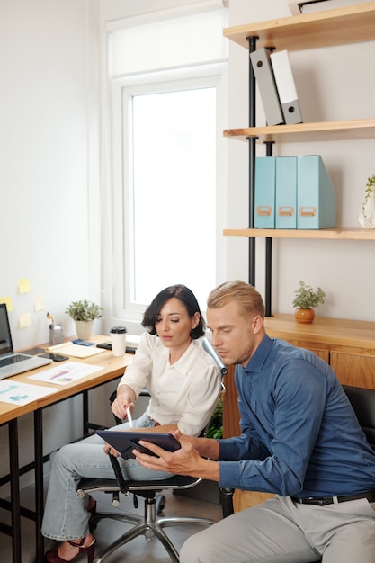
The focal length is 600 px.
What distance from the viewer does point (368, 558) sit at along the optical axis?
1592 millimetres

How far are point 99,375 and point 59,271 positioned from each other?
903mm

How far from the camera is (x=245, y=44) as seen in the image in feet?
8.91

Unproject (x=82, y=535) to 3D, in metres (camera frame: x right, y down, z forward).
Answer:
(-0.41, 0.99, 2.32)

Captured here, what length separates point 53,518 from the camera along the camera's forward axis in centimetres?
230

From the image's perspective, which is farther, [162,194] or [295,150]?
[162,194]

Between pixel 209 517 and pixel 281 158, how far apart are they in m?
1.70

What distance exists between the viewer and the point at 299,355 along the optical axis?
176 centimetres

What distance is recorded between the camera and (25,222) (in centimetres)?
305

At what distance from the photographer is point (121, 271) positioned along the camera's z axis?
3641 mm

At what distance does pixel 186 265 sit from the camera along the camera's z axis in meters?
3.46

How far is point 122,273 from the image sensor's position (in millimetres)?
3639

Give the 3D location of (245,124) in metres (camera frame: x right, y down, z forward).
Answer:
(0.29, -0.80, 3.02)

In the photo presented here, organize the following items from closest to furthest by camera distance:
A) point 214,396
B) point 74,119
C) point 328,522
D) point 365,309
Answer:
1. point 328,522
2. point 214,396
3. point 365,309
4. point 74,119

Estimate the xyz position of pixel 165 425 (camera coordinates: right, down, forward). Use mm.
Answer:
(-80, 538, 2219)

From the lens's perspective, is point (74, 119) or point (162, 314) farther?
point (74, 119)

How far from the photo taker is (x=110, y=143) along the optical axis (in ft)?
11.8

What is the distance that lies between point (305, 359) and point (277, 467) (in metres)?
0.32

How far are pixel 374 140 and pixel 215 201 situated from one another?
0.93 meters

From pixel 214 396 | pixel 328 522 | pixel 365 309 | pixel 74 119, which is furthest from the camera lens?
pixel 74 119

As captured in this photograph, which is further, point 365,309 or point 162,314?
point 365,309

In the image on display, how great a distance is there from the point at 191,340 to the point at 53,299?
3.75 feet

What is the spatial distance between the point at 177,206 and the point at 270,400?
1884 millimetres
